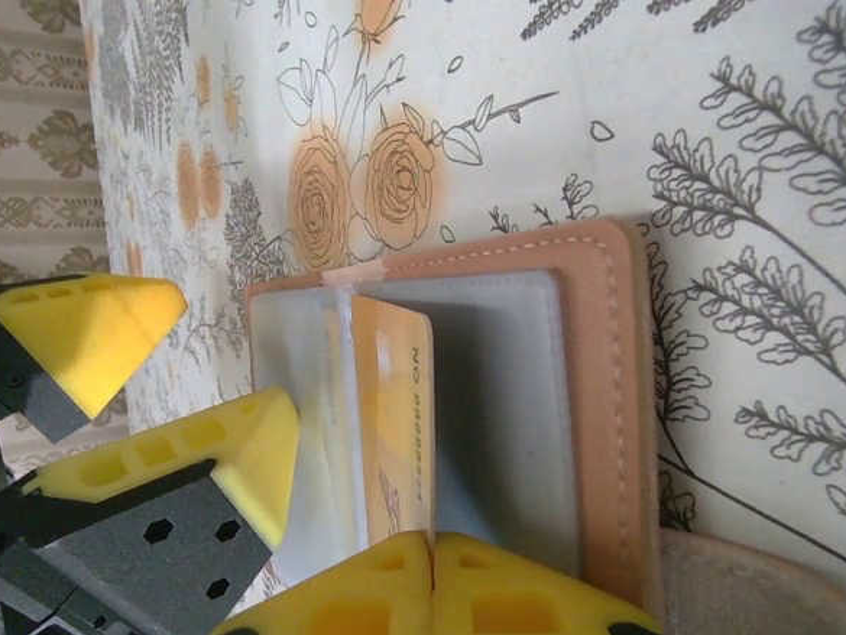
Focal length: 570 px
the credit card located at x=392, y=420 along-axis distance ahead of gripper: 2.2 centimetres
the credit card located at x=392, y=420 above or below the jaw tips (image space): above
